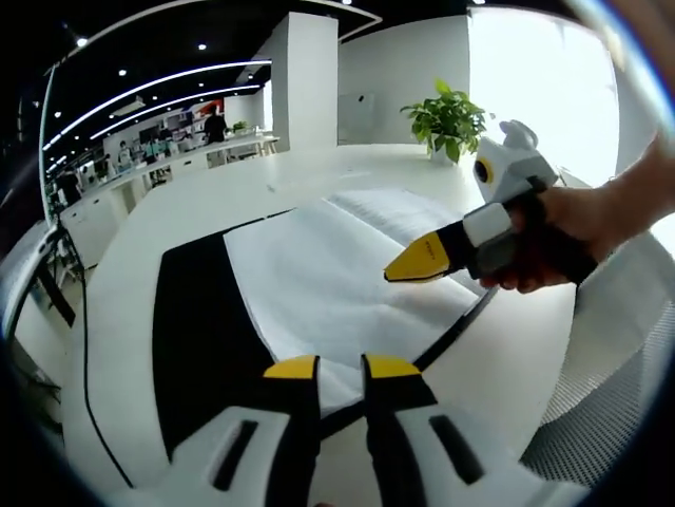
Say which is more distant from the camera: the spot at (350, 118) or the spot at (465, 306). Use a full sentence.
Checking the spot at (350, 118) against the spot at (465, 306), the farther from the camera turns out to be the spot at (350, 118).
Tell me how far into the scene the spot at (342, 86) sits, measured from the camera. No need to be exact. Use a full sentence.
Looking through the camera, the spot at (342, 86) is about 10 ft away.
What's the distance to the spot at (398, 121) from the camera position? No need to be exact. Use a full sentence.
The depth of the spot at (398, 121) is 9 ft.
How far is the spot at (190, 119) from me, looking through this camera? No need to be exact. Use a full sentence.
In camera coordinates, the spot at (190, 119) has a depth of 11 ft.
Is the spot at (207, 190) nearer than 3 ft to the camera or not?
yes
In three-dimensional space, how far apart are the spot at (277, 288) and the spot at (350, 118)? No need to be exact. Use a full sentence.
A string stretched from the spot at (277, 288) to the spot at (350, 118) would measure 12 ft.
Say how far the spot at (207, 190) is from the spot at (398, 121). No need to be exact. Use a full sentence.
As the crow flies, the spot at (207, 190) to the spot at (398, 121) is 9 ft.
